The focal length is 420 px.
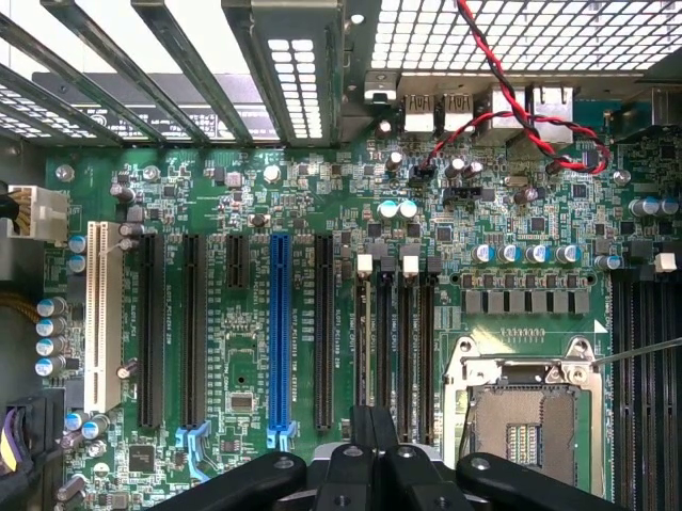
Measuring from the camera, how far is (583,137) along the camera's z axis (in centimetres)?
20.6

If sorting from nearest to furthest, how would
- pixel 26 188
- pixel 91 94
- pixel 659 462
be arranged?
pixel 91 94 < pixel 26 188 < pixel 659 462

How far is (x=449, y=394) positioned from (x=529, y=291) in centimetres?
6.2

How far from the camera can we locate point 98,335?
0.610 ft

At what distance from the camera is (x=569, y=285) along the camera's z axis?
20.3 cm

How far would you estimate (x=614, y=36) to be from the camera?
145mm

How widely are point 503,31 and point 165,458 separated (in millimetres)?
230

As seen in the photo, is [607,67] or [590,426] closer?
[607,67]

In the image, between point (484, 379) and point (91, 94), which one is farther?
point (484, 379)

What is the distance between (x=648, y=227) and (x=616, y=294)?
3.7cm

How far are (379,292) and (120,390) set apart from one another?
0.13 m

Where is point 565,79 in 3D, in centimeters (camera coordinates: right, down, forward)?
(9.3, -7.3, 17.3)

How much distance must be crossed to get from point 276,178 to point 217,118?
39mm

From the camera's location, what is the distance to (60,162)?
204mm

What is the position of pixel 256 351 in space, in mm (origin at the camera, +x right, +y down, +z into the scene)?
(-41, 46, 202)

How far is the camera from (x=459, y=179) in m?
0.20

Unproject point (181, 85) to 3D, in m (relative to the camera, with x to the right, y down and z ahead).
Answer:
(-0.074, -0.079, 0.195)

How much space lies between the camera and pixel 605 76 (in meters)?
0.17

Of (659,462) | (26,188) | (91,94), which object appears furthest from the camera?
(659,462)

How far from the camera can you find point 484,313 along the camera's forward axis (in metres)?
0.20

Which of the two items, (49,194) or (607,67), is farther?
(49,194)

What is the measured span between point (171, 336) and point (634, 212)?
0.765 feet

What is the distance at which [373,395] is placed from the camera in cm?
20.0
